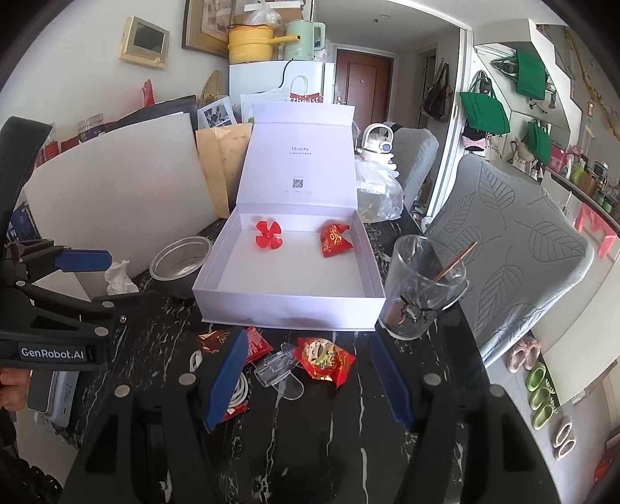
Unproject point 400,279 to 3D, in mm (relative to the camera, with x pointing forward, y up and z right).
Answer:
(229, -11, 93)

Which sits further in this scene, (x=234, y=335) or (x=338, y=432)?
(x=338, y=432)

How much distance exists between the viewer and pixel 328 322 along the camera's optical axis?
0.279m

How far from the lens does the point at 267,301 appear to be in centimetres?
25.5

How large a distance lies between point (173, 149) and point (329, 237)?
1.087ft

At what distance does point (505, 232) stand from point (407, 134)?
0.595 m

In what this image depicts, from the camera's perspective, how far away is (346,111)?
0.435 meters

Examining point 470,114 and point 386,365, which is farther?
point 470,114

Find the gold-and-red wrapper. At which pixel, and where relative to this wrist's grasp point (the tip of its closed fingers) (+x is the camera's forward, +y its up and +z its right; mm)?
(326, 359), offset (100, -55, 17)

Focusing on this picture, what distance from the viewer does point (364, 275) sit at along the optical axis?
0.342m

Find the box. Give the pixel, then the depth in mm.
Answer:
(287, 306), 261 mm

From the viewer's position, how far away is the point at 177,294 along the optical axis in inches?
11.27

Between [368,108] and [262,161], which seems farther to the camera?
[368,108]

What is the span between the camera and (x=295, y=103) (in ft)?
1.386

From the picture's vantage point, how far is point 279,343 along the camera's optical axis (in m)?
0.270

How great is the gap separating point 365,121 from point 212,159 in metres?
3.954

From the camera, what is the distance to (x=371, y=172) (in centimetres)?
45.2

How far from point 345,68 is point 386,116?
1078 millimetres

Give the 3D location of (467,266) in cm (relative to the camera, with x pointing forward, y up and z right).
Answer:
(45.1, 0.4, 36.0)
